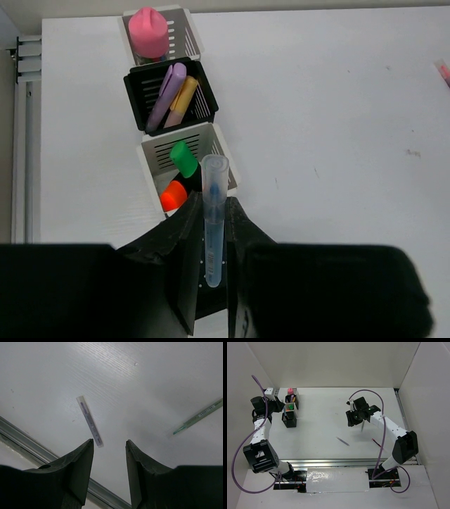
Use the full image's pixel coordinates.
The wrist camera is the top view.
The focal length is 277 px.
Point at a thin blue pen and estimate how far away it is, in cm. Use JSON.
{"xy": [212, 233], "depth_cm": 14.0}
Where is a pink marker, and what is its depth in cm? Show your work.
Location: (149, 32)
Edge pixels: (130, 38), (168, 32)
Size in the image = sqrt((168 - 130)^2 + (38 - 32)^2) = 38 px
Real size ≈ 4.2 cm
Distance = focal length * real size / size in the image = 277 * 4.2 / 38 = 30.6 cm
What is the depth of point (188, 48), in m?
0.368
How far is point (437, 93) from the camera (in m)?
0.492
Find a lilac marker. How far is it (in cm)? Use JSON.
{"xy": [165, 95], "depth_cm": 31.9}
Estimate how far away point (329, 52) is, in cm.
48.8
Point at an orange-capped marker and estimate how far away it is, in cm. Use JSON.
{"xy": [172, 196], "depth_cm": 27.2}
